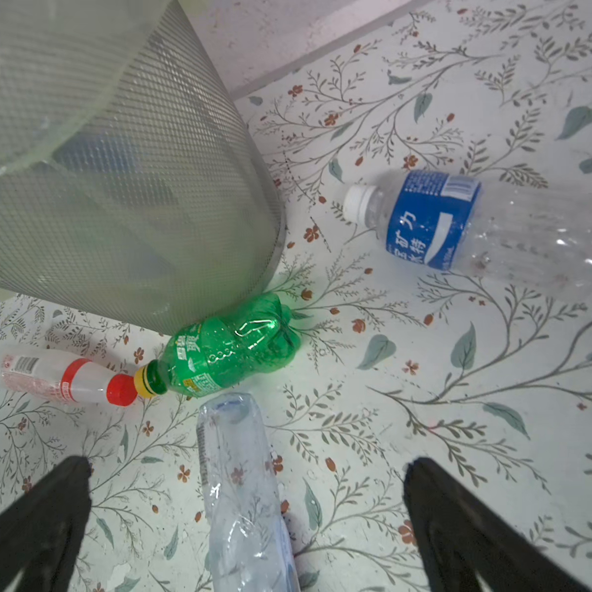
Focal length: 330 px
To push the blue-labelled bottle at (535, 237) out of the shot without it ever being centred, should the camera turn right or left?
left
In the camera's view, which way would the green bottle at (239, 344) need to slide to line up with the blue-labelled bottle at (535, 237): left or right?
right
